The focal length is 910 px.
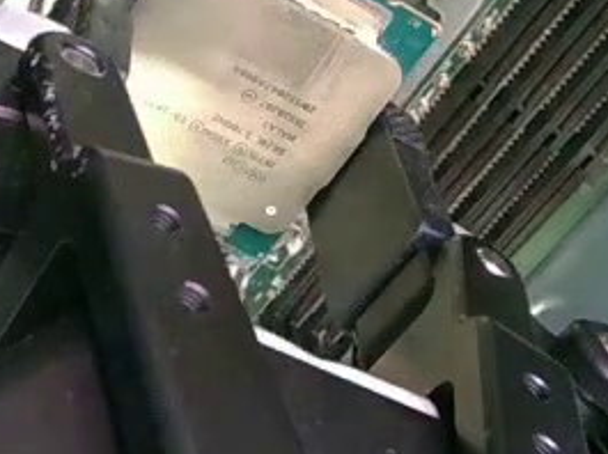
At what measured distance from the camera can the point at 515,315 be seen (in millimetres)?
123

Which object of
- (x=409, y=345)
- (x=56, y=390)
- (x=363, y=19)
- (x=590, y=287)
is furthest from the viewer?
(x=590, y=287)

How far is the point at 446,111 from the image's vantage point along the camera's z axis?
19.9 centimetres

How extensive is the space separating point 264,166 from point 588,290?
0.092 meters

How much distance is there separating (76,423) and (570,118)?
154 millimetres

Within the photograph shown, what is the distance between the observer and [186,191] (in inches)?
3.73

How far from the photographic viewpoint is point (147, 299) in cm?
7.7

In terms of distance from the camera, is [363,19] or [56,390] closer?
[56,390]

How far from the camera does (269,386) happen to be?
78 mm

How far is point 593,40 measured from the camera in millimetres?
192

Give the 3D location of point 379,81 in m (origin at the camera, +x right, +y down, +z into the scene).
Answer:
(0.012, -0.024, 0.149)

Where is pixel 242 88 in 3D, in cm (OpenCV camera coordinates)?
(-1.0, -2.2, 14.6)

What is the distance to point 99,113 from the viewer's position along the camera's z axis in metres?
0.104

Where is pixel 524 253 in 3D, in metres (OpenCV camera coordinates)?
(0.050, 0.006, 0.220)

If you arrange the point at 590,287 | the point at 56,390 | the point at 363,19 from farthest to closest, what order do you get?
the point at 590,287 > the point at 363,19 > the point at 56,390

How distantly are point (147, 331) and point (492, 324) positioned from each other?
0.164 feet

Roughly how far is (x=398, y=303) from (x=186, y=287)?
5.6 cm

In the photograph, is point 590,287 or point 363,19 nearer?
point 363,19

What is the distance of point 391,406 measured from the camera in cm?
9.6

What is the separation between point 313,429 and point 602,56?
13.5 cm

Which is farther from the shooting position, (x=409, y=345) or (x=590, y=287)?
(x=590, y=287)

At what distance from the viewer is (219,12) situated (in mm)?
138
